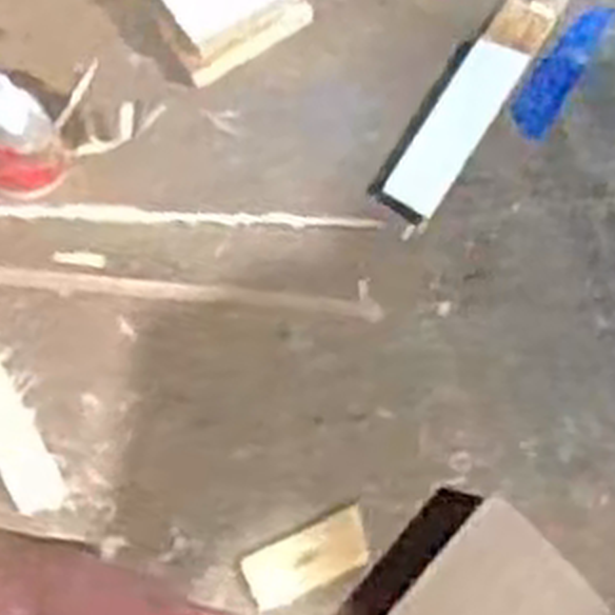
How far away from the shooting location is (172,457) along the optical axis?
67.5 centimetres

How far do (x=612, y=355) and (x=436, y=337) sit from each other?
83mm

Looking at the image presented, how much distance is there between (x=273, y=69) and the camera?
723 millimetres

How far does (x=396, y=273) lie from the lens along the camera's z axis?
0.686m

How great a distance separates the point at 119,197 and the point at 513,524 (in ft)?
0.820

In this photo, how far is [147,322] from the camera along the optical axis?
0.688 metres

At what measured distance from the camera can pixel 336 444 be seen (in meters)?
0.674

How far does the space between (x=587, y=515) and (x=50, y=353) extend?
0.861 ft

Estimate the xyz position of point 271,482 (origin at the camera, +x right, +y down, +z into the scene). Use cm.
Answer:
(-1.7, 8.1, 66.9)

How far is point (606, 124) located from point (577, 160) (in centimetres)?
2.4

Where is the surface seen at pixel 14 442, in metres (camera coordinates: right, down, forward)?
(-0.137, 0.063, 0.677)

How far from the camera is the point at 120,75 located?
716 mm

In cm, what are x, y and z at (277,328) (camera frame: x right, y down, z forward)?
(-1.5, 1.0, 68.7)

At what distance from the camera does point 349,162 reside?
0.708 m

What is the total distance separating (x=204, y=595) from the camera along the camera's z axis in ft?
2.134

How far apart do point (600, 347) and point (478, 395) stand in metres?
0.062

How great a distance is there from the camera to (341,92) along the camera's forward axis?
0.717 metres

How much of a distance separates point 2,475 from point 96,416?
0.166ft
